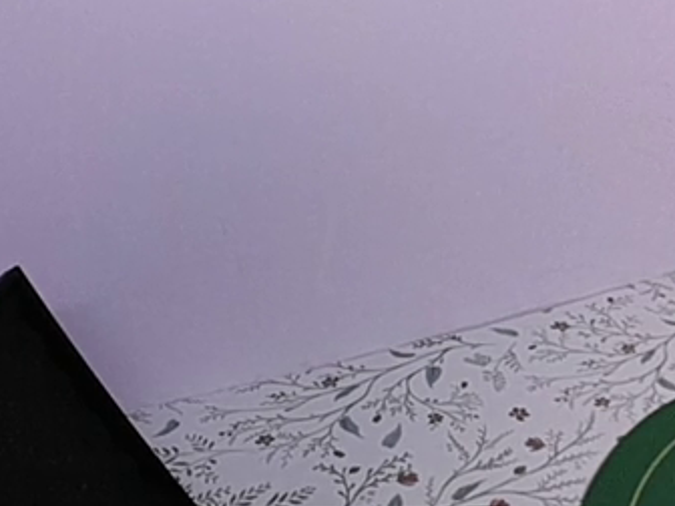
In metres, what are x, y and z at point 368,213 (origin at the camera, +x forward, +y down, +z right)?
(0.596, -0.034, 0.027)

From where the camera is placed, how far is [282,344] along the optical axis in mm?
622

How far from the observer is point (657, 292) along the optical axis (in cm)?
69.3

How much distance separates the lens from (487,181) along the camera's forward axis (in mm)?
617

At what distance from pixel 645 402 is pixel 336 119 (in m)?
0.355

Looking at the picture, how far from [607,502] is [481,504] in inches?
3.63

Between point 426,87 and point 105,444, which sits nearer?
point 105,444

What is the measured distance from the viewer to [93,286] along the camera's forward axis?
1.809 feet

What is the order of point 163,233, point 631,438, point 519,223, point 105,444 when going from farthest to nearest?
point 519,223 > point 163,233 > point 631,438 > point 105,444

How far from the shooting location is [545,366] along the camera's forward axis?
23.69 inches

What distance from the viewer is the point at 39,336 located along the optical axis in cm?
37.2

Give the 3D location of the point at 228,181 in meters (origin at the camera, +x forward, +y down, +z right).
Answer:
(0.550, -0.058, -0.089)

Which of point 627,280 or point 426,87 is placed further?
point 627,280

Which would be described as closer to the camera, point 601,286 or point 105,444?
point 105,444

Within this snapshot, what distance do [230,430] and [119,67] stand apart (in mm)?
312

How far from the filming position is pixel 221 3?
1.623 ft

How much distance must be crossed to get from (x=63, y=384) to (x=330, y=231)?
0.928ft

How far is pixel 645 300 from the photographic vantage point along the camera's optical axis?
0.681 m

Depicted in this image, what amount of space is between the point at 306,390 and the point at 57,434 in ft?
0.930

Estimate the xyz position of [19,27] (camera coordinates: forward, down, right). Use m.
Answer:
(0.457, -0.170, -0.238)

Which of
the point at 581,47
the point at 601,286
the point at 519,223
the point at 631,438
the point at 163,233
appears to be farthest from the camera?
the point at 601,286

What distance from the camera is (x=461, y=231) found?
62.9cm

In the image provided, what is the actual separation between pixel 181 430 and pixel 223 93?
287 mm
